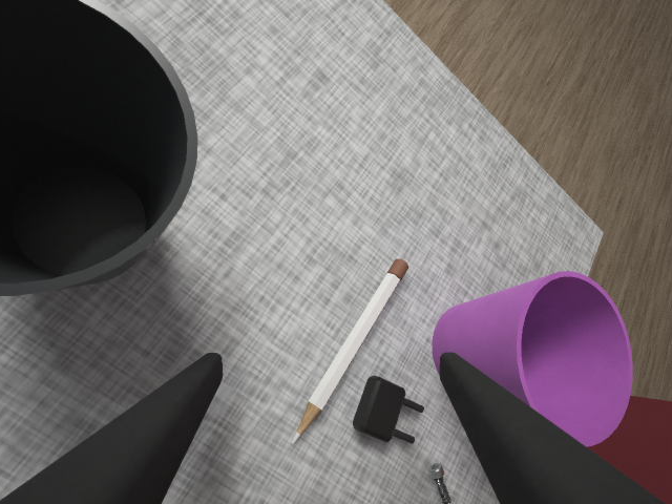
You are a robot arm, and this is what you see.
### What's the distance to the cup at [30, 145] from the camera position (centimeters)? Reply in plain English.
Somewhere near 17.2cm.

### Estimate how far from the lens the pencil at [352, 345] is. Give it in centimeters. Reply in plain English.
About 23.8cm from the camera.

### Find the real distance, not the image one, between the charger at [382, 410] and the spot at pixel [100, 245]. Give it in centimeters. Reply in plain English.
I get 17.7cm.

